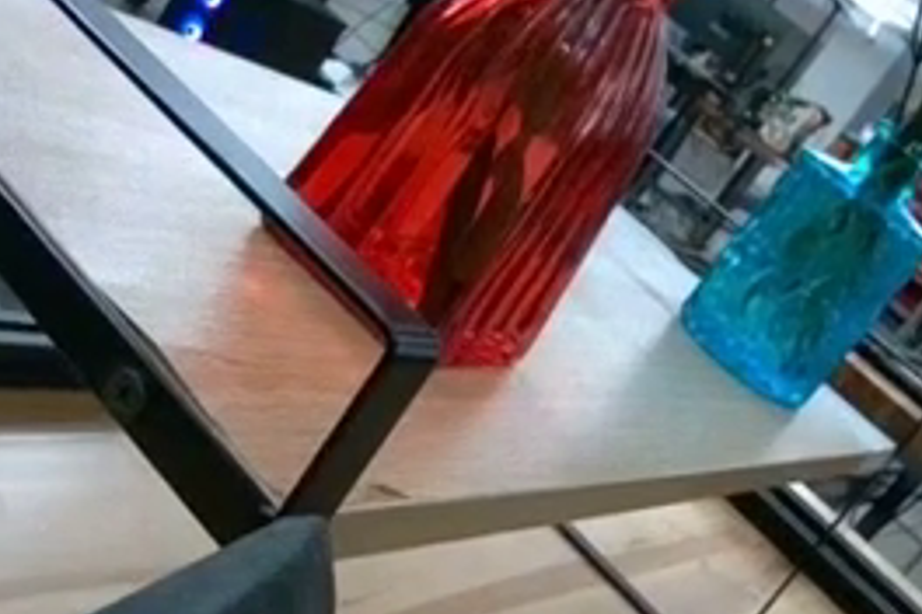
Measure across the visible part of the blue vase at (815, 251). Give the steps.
Actual span ~ 6.2 cm
Opposite edges: (761, 209), (885, 305)
Apparent span = sqrt((885 - 761)**2 + (305 - 209)**2) = 157 px
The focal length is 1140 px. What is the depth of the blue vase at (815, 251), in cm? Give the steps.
Distance from the camera = focal length * actual span / apparent span = 1140 * 6.2 / 157 = 45.0 cm
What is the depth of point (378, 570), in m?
0.45
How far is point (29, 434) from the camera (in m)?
0.39
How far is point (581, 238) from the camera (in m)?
0.27
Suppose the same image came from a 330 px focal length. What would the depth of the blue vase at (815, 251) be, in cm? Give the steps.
Distance from the camera = focal length * actual span / apparent span = 330 * 6.2 / 157 = 13.0 cm
